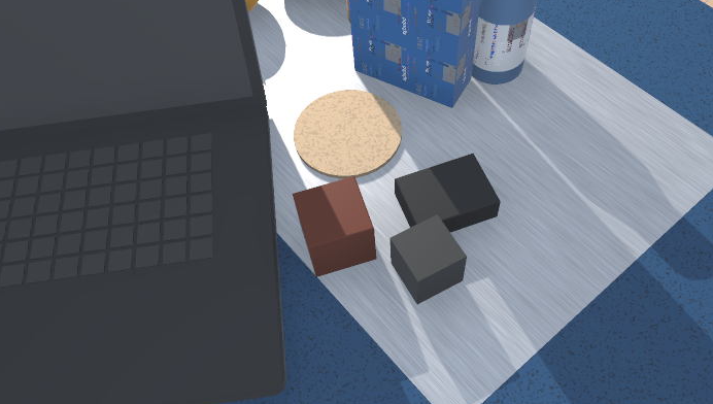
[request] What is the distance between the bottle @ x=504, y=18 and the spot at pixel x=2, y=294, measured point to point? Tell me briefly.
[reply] 0.406 m
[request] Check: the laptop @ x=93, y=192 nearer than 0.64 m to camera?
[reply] yes
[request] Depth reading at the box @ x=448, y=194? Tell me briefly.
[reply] Estimated at 0.471 m.
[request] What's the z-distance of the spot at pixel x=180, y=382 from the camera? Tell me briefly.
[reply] Looks like 0.421 m.
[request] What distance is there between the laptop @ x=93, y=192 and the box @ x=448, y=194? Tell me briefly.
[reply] About 0.264 m, straight-line.
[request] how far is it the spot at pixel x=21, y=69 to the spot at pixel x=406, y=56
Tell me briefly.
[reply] Around 0.290 m.
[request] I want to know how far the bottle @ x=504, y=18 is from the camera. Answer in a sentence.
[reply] That's 0.490 m.
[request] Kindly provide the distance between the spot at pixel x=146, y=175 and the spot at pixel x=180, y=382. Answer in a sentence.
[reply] It's about 0.166 m.
